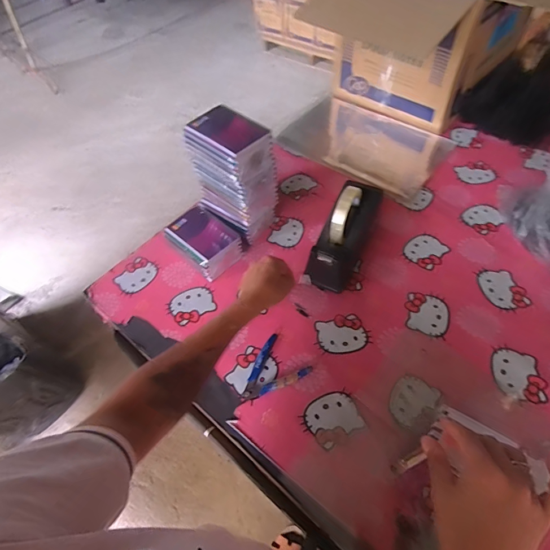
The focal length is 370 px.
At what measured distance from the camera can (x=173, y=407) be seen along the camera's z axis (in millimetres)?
438

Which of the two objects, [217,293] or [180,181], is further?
[180,181]

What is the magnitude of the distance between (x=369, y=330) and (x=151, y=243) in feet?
1.549

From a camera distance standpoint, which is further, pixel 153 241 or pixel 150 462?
pixel 150 462

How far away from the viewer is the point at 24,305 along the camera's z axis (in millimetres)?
1864

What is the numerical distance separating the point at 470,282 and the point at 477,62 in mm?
559

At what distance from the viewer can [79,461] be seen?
0.282m

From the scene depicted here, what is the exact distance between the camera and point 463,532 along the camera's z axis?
0.275 m

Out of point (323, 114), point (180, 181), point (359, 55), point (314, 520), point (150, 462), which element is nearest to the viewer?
point (314, 520)

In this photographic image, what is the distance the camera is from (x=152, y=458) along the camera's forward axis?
1415mm

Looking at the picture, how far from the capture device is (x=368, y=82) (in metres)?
0.987

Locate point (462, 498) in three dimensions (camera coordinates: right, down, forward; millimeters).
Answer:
(148, 177, 290)

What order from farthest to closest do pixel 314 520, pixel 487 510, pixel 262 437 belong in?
pixel 262 437 > pixel 314 520 > pixel 487 510

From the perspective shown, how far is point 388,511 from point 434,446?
0.183 m

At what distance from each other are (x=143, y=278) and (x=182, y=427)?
947 mm

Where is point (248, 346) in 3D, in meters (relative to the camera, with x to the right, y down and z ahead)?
(-0.045, 0.123, 0.628)

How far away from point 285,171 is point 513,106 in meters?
0.592

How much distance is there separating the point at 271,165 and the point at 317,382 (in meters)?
0.383

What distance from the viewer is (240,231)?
2.419ft

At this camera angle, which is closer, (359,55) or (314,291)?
(314,291)

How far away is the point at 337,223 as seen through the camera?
644 millimetres

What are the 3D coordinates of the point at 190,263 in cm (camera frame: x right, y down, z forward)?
(-17.0, -2.3, 74.0)

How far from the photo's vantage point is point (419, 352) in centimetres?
60.5
